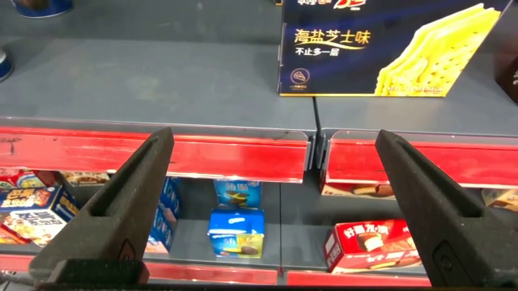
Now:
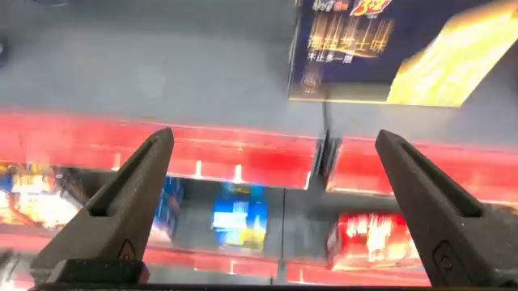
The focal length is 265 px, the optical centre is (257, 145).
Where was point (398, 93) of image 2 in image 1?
[385, 85]
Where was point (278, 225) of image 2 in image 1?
[276, 231]
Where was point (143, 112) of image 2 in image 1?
[136, 113]
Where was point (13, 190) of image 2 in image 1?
[3, 205]
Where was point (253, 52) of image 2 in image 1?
[243, 54]
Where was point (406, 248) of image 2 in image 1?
[405, 246]
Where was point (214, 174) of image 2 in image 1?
[211, 171]
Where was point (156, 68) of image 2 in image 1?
[148, 71]
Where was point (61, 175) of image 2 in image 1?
[53, 188]
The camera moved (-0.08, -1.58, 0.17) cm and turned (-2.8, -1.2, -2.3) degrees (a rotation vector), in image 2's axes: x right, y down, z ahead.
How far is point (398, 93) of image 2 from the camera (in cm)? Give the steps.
In image 1: (385, 85)
Lens distortion: small
With the camera's turn undone = (385, 85) rotated by (2.8, 1.2, 2.3) degrees = (396, 76)
Parallax in y = 76 - 93 = -17 px
Pixels from centre = 76 - 145 = -69 px
Depth = (focal length * move down - pixels from centre * move ahead) / parallax = (265 * (-1.58) - (-69) * 0.17) / (-17) = (-418.7 - (-11.73)) / (-17) = -406.97 / (-17) = 23.9 cm
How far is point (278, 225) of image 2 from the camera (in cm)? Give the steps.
In image 1: (276, 231)
Lens distortion: small
With the camera's turn undone = (276, 231) rotated by (2.8, 1.2, 2.3) degrees = (278, 218)
Parallax in y = 218 - 225 = -7 px, too small to triangulate
Depth by eye ≈ 57.8 cm
